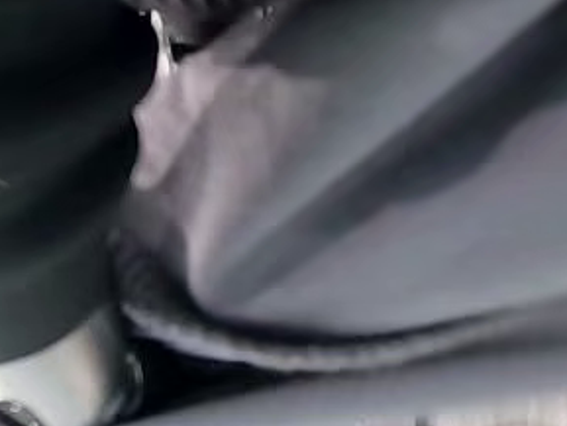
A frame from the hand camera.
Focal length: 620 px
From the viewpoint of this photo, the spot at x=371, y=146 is 7.9 cm away.
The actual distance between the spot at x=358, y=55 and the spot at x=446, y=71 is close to 1.4 cm.
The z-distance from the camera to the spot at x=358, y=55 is 8.0 cm.
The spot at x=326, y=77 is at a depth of 8.4 cm.
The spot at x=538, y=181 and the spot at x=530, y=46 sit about 1.5 cm from each other.
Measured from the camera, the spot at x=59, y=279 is 7.0 cm away.
